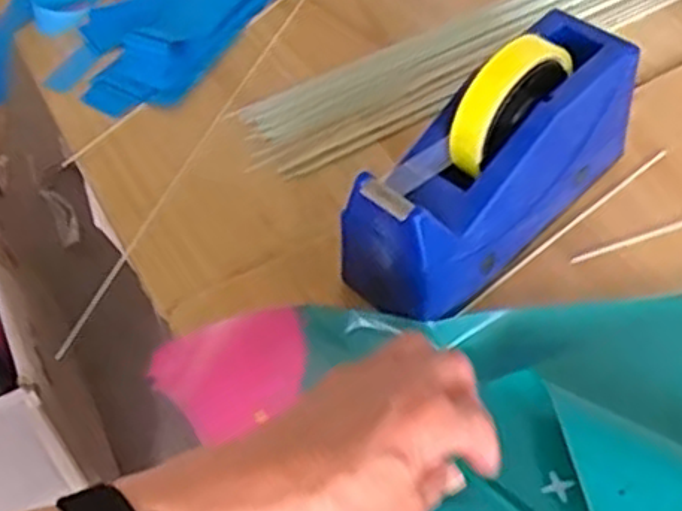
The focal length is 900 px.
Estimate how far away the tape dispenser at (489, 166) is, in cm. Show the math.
Opposite edges: (354, 293), (631, 43)
Physical size ≈ 22.0 cm
Size in pixels = √((631 - 354)² + (293 - 43)²) = 373 px
Distance from the camera = focal length · physical size / size in pixels = 900 · 22.0 / 373 = 53.1 cm
